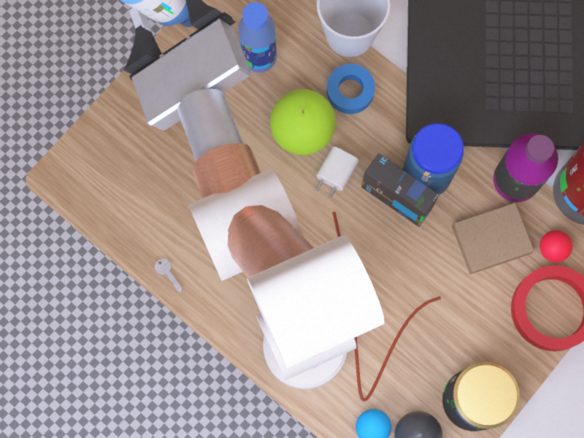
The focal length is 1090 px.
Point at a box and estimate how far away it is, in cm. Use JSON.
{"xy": [398, 190], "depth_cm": 130.4}
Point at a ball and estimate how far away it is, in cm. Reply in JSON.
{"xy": [555, 246], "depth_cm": 132.5}
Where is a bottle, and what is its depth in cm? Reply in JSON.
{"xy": [258, 37], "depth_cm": 131.3}
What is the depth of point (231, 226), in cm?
96.2
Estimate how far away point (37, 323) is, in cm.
200.7
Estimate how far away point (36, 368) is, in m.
1.99
